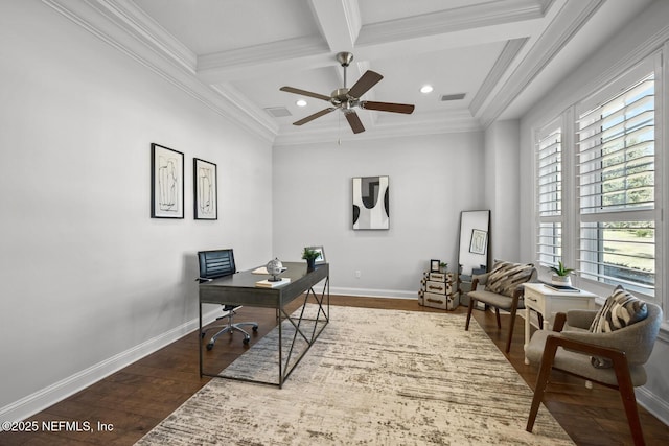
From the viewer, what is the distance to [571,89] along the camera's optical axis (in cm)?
286

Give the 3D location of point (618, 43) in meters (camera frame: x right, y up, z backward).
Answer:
(2.22, 1.41, -2.24)

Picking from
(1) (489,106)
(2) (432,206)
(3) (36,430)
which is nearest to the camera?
(3) (36,430)

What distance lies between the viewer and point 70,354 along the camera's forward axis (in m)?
2.11

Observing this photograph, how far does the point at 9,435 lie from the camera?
5.57 ft

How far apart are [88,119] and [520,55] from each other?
3.81 metres

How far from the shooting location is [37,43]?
6.31 ft

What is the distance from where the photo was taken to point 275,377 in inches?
90.7

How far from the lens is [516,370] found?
2424 mm

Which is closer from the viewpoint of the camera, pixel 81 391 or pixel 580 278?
pixel 81 391

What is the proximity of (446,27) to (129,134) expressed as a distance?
9.58ft

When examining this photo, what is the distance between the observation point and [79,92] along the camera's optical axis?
218cm

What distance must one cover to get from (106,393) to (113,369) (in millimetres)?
341

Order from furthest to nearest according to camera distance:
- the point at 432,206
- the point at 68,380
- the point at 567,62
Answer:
the point at 432,206 → the point at 567,62 → the point at 68,380

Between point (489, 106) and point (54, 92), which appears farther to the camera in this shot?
point (489, 106)

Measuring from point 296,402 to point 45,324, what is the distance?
1.79 metres

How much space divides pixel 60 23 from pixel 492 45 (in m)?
3.60

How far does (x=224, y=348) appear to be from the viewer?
113 inches

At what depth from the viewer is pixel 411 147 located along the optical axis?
4.81 metres

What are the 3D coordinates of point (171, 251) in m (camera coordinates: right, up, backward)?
(-1.73, -0.30, -3.05)

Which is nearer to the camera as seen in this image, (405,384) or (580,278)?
(405,384)

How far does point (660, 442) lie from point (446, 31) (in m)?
3.10

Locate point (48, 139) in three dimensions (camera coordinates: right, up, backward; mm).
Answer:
(-1968, 576, -1975)
